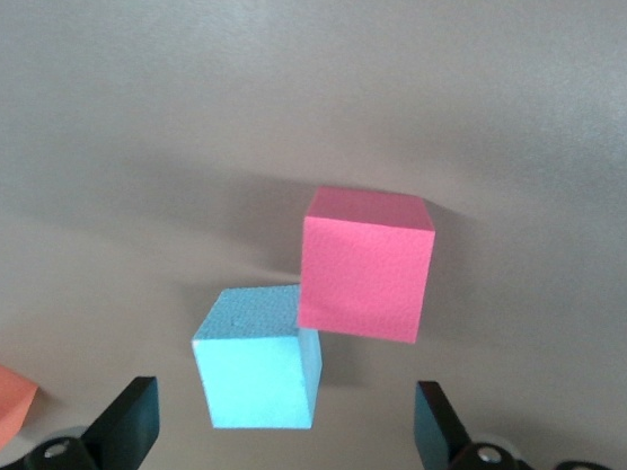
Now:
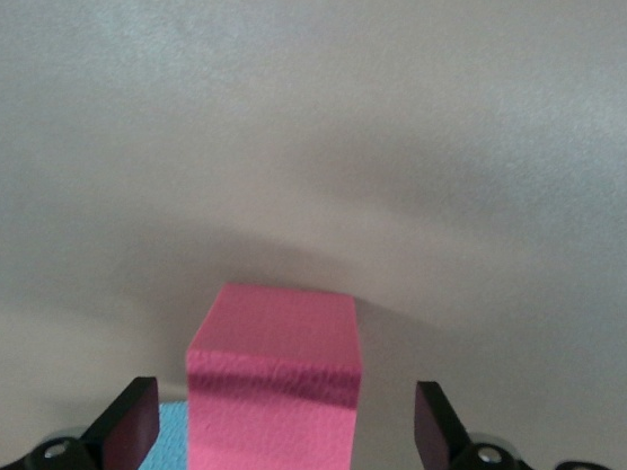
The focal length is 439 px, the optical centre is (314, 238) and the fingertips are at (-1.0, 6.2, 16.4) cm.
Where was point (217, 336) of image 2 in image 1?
[322, 211]
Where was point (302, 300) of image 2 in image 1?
[383, 198]
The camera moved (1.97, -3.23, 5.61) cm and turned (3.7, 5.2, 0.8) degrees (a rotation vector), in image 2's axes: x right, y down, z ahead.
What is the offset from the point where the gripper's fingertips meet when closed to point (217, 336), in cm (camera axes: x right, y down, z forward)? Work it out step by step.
Match in image 1: (322, 211)
Lens distortion: small
Without the rotation = (322, 211) rotated by (-3.7, -5.2, -0.8) degrees = (282, 240)
Shift in y = 240 - 336 = -96 px
Pixels from centre = 240 - 238 = 2 px
Depth = (focal length * move down - pixels from centre * move ahead) / shift = (439 * (-3.23) - 2 * 5.61) / (-96) = (-1417.97 - 11.22) / (-96) = -1429.19 / (-96) = 14.9 cm
Right of the camera = (x - centre x) * depth / focal length = (217 - 314) * 14.9 / 439 = -3.3 cm
Down from the camera = (y - centre y) * depth / focal length = (336 - 238) * 14.9 / 439 = 3.3 cm
Offset = (right, down, depth) - fingertips = (-3.3, 3.3, 14.9) - (-1.0, 6.2, 16.4) = (-2.3, -2.9, -1.5) cm
Is that point where the fingertips would close? no
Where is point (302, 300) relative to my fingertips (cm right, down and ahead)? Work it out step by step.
Match in image 1: (383, 198)
Lens distortion: small
Without the rotation = (383, 198) rotated by (-3.7, -5.2, -0.8) degrees = (342, 226)
Shift in y = 226 - 300 = -74 px
Pixels from centre = 226 - 238 = -12 px
Depth = (focal length * move down - pixels from centre * move ahead) / shift = (439 * (-3.23) - (-12) * 5.61) / (-74) = (-1417.97 - (-67.32)) / (-74) = -1350.65 / (-74) = 18.3 cm
Right of the camera = (x - centre x) * depth / focal length = (302 - 314) * 18.3 / 439 = -0.5 cm
Down from the camera = (y - centre y) * depth / focal length = (300 - 238) * 18.3 / 439 = 2.6 cm
Offset = (right, down, depth) - fingertips = (-0.5, 2.6, 18.3) - (-1.0, 6.2, 16.4) = (0.5, -3.6, 1.9) cm
Is that point where the fingertips would close? no
